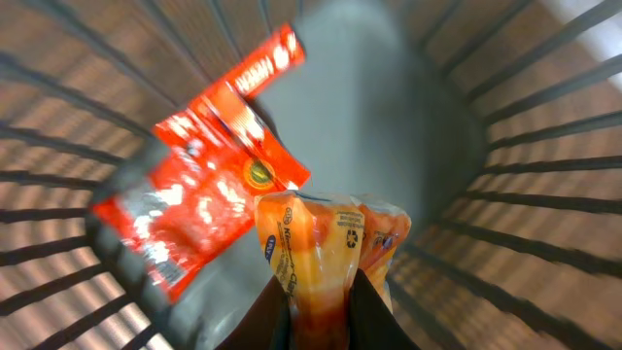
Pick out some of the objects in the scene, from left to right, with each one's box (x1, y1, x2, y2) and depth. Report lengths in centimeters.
- black wire basket: [0, 0, 622, 349]; 19.3 cm
- red plastic wrapper: [93, 26, 310, 302]; 27.1 cm

